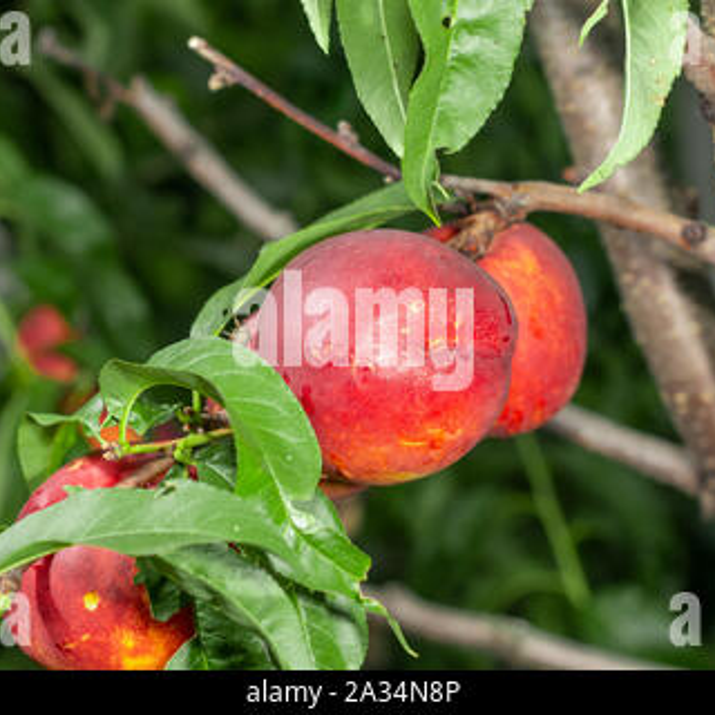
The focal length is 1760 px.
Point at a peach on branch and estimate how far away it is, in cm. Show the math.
Location: (389, 351)
Edge pixels: (307, 251), (468, 450)
Span in pixels = sqrt((468 - 307)^2 + (450 - 251)^2) = 256 px
Real span: about 6.8 cm
Distance = focal length * real span / span in pixels = 1760 * 6.8 / 256 = 46.8 cm
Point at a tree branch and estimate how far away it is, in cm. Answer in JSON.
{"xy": [503, 191], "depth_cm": 52.0}
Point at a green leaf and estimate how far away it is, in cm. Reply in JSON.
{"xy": [132, 535], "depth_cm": 42.3}
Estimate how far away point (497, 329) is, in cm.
47.5
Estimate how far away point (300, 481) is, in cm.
44.3
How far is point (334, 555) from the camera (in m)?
0.442
